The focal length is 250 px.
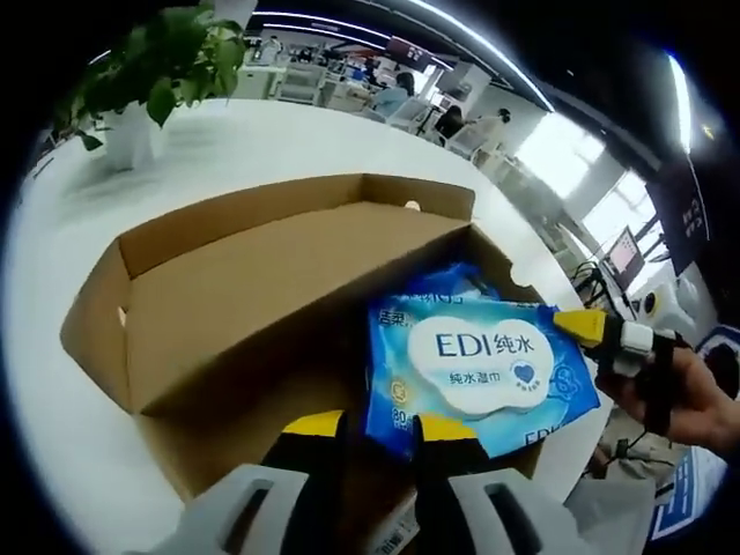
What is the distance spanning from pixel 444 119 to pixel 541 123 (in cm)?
280.5

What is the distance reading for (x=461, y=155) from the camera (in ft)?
8.010

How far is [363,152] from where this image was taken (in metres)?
0.481

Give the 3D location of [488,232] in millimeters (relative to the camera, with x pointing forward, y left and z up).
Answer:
(491, -239, 152)

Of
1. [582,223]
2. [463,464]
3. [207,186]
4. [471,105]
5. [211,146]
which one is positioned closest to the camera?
[463,464]

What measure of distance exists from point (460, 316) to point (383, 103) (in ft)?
8.388

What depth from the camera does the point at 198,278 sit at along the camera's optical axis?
12.0 centimetres

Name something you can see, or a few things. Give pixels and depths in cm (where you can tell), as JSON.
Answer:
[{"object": "open shoe box", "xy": [266, 290], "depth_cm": 11.5}, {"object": "potted plant", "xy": [150, 69]}]

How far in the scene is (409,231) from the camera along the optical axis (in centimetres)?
19.0

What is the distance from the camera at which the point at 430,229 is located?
0.656ft

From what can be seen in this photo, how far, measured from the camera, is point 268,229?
191mm

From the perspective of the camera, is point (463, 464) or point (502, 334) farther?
point (502, 334)

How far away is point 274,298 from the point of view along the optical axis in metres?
0.110

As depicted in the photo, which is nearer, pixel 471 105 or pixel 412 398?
pixel 412 398

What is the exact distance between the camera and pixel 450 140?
2273 mm

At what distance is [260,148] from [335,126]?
0.312 metres

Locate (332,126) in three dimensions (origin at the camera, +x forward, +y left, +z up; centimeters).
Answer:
(53.1, 13.4, 47.6)

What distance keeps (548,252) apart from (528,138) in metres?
4.786
